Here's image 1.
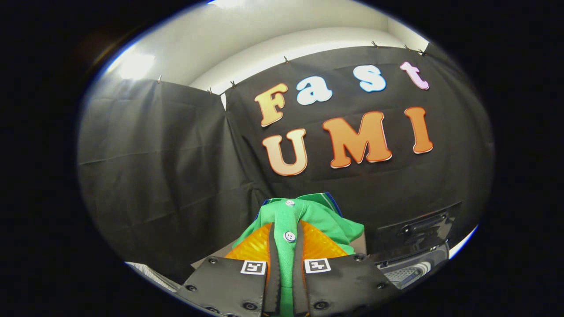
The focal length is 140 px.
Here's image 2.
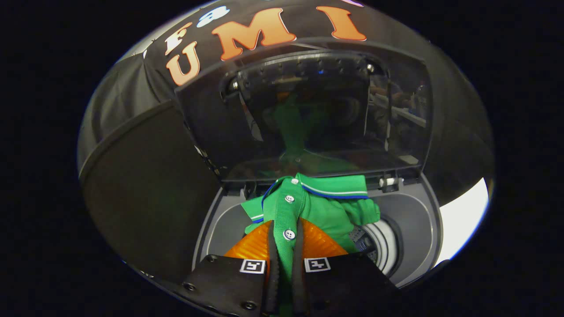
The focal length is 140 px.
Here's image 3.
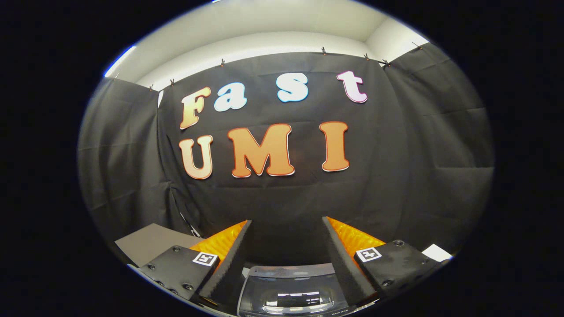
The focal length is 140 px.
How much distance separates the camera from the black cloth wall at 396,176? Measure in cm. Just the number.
78
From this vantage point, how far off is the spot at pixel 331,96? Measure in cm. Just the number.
83
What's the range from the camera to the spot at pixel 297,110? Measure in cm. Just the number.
83
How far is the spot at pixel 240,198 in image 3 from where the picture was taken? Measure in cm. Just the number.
88
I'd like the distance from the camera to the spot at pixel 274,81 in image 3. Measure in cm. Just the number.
87
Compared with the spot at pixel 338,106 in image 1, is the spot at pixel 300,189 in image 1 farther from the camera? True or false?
true
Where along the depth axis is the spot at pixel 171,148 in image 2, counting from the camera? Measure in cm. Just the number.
23
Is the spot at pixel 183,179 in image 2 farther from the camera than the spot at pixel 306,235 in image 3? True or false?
false
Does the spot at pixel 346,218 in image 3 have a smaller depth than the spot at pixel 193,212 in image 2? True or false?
false
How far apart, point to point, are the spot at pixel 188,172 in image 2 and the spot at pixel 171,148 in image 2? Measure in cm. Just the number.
8
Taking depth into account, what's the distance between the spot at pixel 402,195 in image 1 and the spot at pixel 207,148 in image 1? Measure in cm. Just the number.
145
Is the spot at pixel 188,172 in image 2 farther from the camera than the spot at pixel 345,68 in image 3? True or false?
false
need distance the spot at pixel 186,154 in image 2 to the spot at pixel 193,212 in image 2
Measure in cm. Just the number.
16
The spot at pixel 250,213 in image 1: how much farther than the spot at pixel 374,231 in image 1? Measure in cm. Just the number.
30
